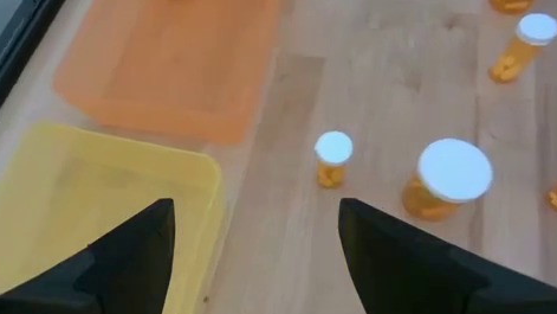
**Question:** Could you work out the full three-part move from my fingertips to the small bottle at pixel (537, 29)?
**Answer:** 236 mm right, 43 mm up, 217 mm forward

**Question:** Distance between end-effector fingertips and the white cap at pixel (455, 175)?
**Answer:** approx. 207 mm

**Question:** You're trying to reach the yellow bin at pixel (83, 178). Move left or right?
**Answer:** left

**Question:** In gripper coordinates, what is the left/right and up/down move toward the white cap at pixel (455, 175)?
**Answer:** 145 mm right, 48 mm down

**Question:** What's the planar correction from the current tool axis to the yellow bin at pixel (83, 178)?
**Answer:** 151 mm left, 99 mm down

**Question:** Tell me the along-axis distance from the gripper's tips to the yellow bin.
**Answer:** approx. 249 mm

